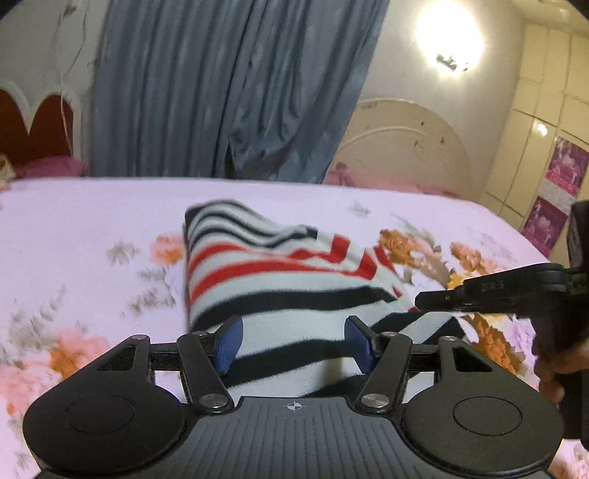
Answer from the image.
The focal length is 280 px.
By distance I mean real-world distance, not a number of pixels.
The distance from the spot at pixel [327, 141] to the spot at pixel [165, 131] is 0.9 meters.
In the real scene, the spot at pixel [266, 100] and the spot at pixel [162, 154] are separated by 0.6 meters, point to point.
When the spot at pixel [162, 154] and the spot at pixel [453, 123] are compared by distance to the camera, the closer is the spot at pixel [162, 154].
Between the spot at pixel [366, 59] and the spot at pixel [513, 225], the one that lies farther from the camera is the spot at pixel [513, 225].
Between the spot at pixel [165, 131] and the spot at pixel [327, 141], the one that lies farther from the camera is the spot at pixel [327, 141].
